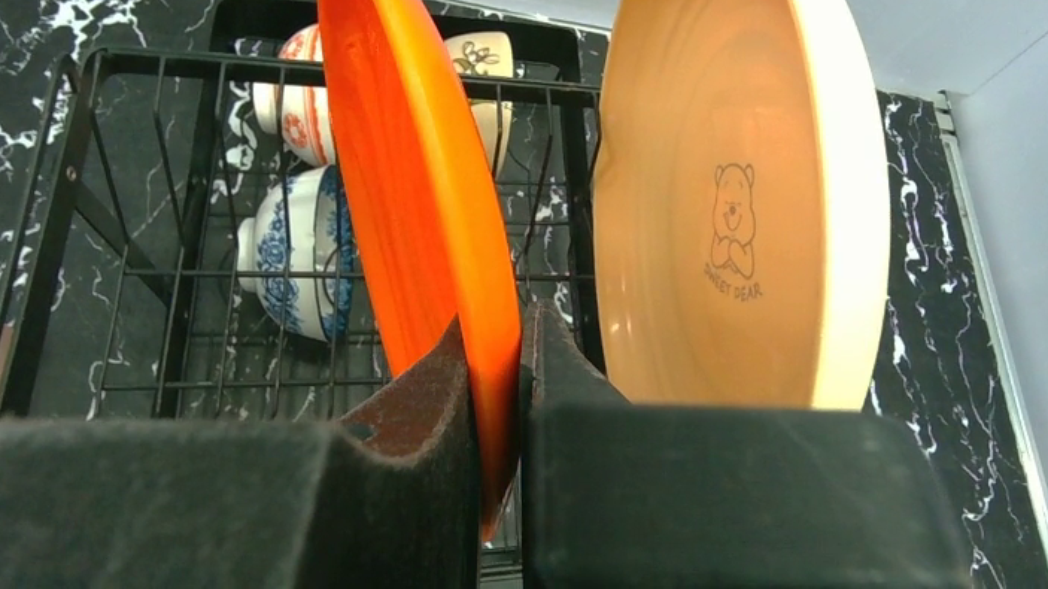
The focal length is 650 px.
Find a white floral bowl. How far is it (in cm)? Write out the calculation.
Location: (298, 239)
Edges: (296, 176), (296, 333)
Span in pixels = 333 - 176 = 157 px
True span ≈ 9.7 cm
Depth = focal length * true span / span in pixels = 650 * 9.7 / 157 = 40.2 cm
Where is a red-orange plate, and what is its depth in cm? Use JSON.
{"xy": [447, 242], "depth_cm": 10.2}
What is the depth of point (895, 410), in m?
0.568
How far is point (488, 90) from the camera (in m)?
0.294
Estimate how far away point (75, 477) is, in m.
0.031
